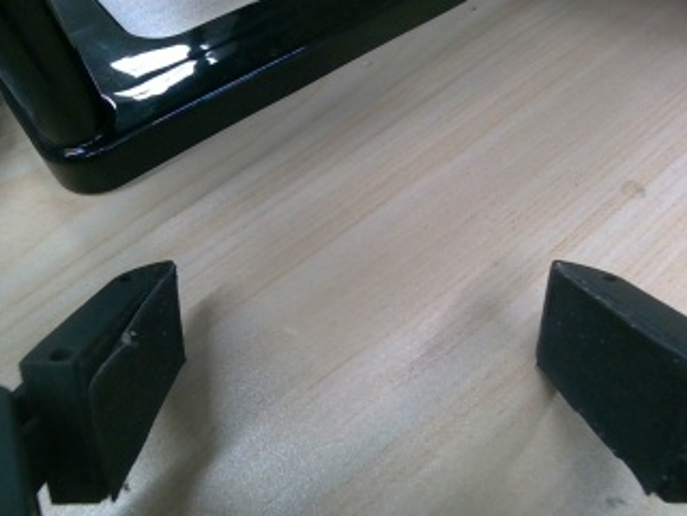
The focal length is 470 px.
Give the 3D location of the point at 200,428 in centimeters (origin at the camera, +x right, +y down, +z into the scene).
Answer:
(-2.9, 3.5, 9.4)

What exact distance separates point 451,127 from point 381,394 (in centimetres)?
8.0

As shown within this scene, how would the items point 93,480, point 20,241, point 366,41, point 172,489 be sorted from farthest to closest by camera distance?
point 366,41 > point 20,241 > point 172,489 > point 93,480

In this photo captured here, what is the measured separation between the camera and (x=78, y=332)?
62 mm

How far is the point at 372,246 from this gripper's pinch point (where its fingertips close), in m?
0.012

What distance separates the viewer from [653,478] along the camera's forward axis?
0.066 metres

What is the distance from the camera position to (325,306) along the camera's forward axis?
0.355 ft

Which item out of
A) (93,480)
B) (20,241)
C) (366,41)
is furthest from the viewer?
(366,41)

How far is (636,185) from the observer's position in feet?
0.426

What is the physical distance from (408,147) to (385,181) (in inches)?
0.56

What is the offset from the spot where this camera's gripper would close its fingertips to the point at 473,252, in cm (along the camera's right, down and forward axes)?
(2.9, -0.9, 0.4)

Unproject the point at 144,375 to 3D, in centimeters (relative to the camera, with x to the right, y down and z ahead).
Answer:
(-3.2, 1.9, 7.2)

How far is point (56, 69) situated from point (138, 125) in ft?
0.074

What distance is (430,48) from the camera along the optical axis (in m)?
0.153

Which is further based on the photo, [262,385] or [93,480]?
[262,385]

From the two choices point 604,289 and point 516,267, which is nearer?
point 604,289

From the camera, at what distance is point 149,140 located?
0.117 m

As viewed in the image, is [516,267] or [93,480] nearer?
[93,480]

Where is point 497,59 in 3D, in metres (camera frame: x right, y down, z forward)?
(0.049, -0.064, 0.153)

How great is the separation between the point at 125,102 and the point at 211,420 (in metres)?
0.083

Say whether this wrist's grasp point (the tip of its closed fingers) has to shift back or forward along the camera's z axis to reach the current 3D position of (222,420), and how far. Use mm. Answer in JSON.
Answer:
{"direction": "back", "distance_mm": 19}

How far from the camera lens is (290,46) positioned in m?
0.133

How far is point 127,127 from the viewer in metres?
0.114

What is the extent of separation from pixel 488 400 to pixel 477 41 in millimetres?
117

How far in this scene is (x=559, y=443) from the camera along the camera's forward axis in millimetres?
97

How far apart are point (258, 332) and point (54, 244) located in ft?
0.187

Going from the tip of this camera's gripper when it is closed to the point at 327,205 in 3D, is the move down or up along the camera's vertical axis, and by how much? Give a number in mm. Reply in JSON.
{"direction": "up", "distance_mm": 21}
